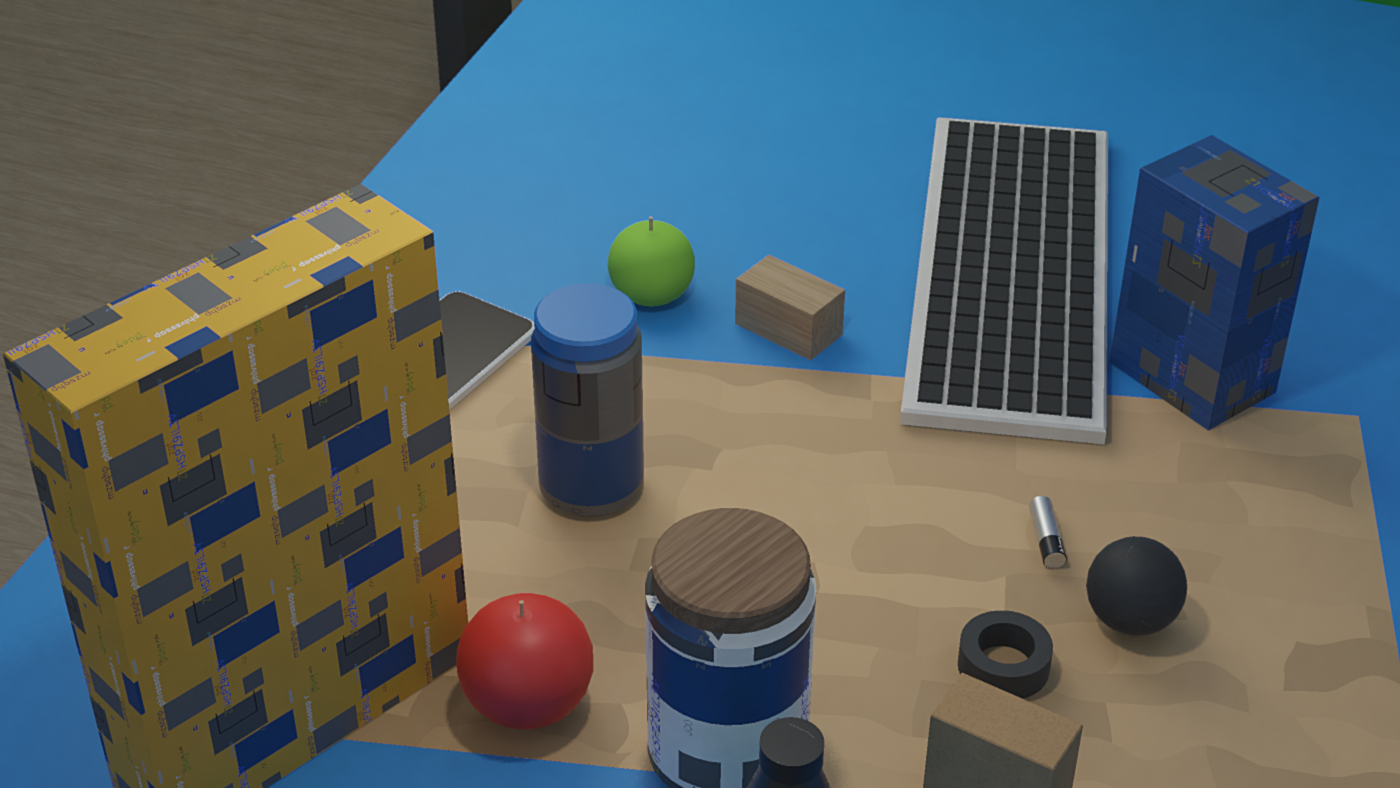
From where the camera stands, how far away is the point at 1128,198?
5.215 feet

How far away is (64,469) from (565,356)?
1.123ft

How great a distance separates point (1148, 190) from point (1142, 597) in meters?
0.279

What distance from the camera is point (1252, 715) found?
1192 millimetres

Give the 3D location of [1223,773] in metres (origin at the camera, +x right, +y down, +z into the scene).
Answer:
(0.282, 0.204, 1.160)

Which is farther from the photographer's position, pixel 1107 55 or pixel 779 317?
pixel 1107 55

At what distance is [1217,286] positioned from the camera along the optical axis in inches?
52.09

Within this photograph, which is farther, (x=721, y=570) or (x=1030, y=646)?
(x=1030, y=646)

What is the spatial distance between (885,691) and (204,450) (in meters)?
0.417

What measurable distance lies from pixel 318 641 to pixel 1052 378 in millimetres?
527

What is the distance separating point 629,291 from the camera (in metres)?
1.459

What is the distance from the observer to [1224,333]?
1334mm

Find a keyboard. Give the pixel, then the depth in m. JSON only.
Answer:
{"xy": [1012, 284], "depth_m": 1.481}

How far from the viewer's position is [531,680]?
3.736ft

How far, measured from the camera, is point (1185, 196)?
131.6 cm

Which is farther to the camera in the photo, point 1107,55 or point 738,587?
point 1107,55

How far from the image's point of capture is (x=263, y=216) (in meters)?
2.894

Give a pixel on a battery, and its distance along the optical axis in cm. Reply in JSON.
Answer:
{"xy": [1047, 532], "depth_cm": 128.7}

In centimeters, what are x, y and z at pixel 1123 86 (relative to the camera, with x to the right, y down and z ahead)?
(33.7, -24.5, 171.3)
